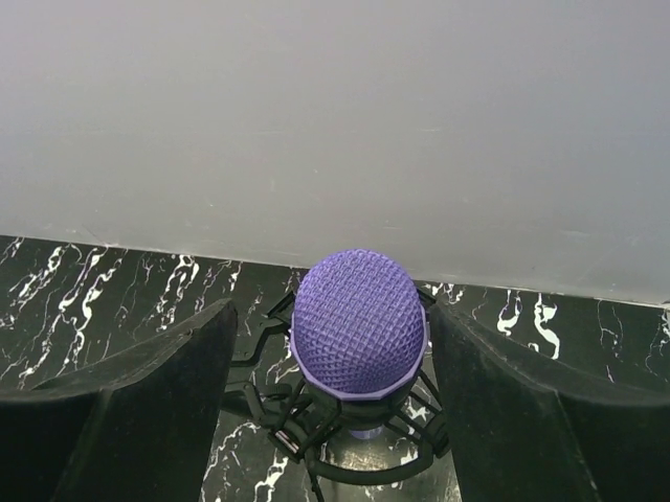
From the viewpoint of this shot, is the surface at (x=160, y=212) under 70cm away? yes
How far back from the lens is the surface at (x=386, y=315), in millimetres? 123mm.
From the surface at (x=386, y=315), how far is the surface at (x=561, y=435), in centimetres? About 6.4cm.
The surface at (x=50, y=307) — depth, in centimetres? Close to 60.2cm.
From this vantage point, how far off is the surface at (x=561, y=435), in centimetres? Maybe 6.3cm.
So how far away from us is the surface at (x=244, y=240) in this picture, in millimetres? About 525mm.
